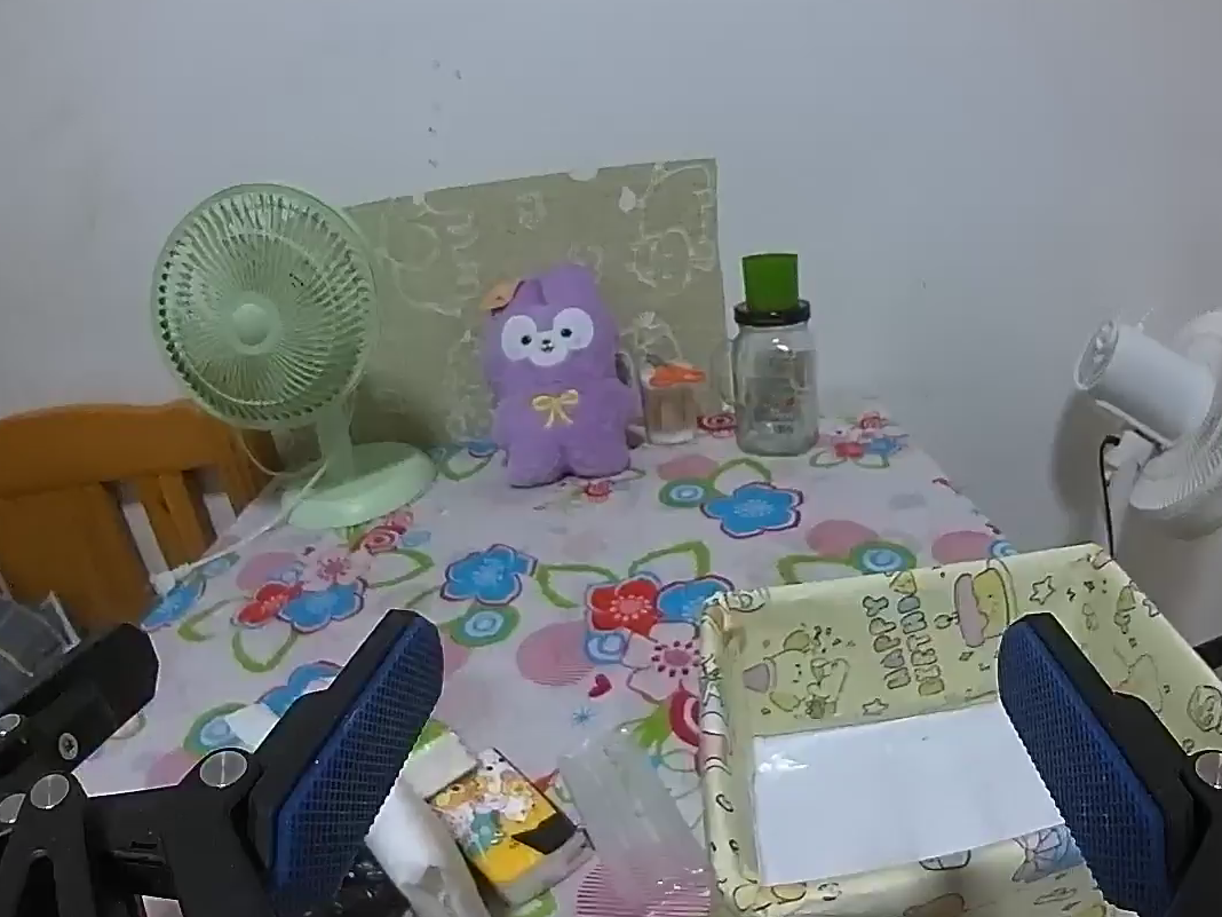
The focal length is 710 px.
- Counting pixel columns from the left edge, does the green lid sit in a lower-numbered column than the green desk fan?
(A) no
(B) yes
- A
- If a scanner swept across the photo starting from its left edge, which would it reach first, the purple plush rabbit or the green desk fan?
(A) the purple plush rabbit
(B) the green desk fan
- B
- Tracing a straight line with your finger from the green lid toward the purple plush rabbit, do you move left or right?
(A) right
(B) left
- B
